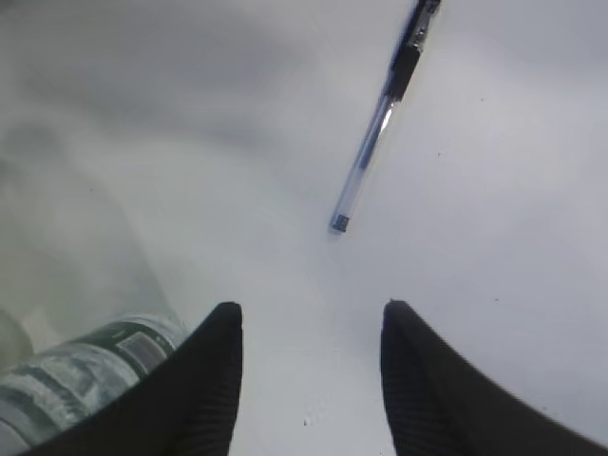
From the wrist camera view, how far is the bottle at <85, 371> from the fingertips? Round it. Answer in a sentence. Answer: From the fingertips, the distance to the bottle at <85, 371> comes to 9 cm.
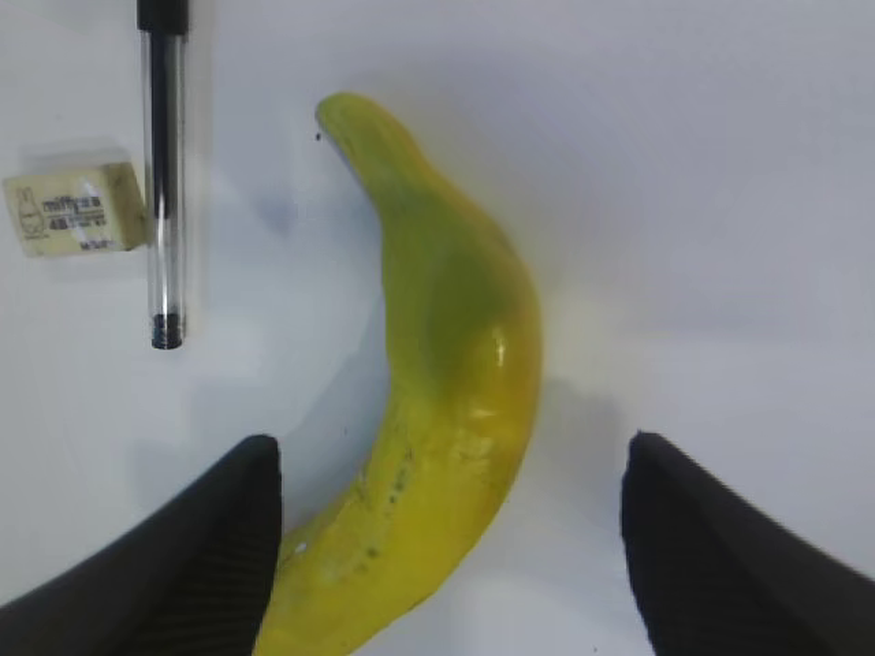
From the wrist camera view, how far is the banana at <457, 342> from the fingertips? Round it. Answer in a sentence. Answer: From the fingertips, the distance to the banana at <457, 342> comes to 3 cm.
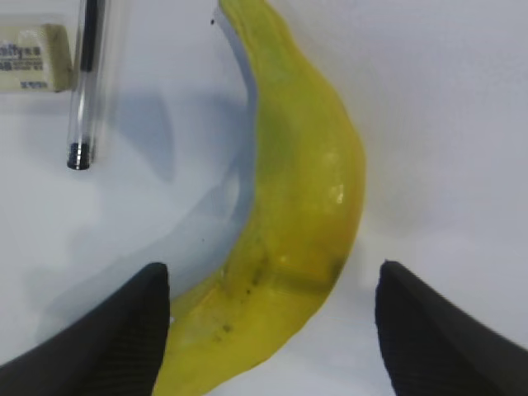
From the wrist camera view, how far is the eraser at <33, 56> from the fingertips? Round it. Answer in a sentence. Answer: From the fingertips, the distance to the eraser at <33, 56> comes to 11 cm.
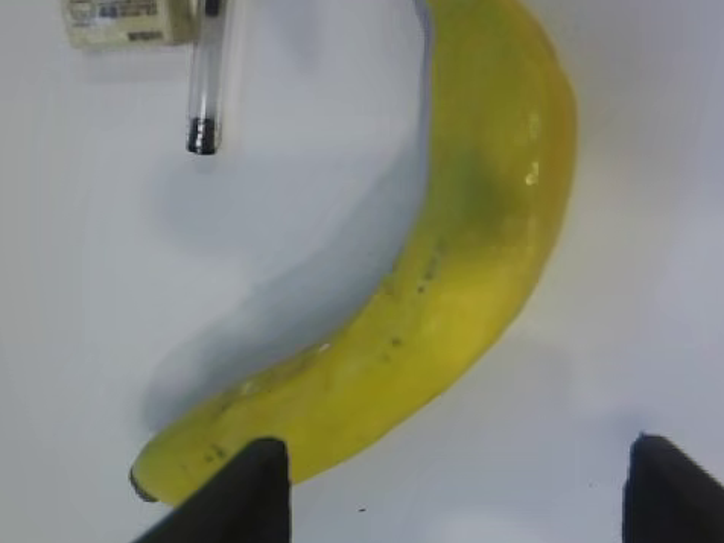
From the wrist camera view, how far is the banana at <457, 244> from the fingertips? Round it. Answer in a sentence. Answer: From the fingertips, the distance to the banana at <457, 244> comes to 7 cm.
